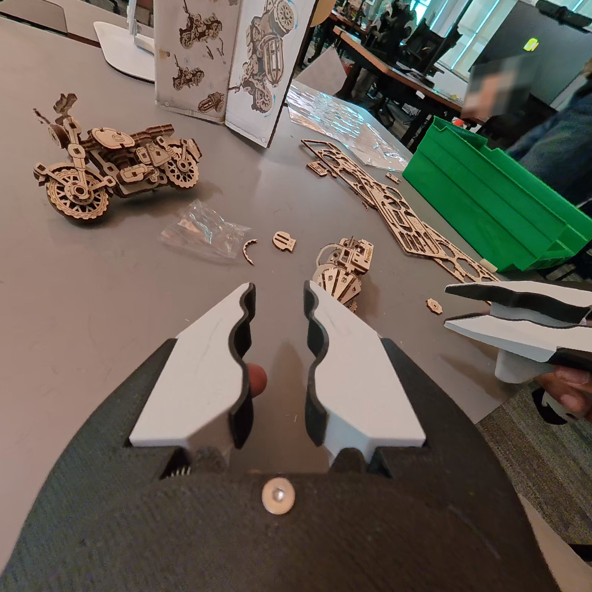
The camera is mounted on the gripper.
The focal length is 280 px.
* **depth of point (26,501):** 10.1 cm.
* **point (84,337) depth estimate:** 14.7 cm.
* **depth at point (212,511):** 4.6 cm.
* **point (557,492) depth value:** 118.4 cm.
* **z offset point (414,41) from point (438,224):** 281.6 cm.
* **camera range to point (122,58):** 37.1 cm.
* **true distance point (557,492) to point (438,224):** 147.1 cm.
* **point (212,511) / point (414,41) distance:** 454.4 cm.
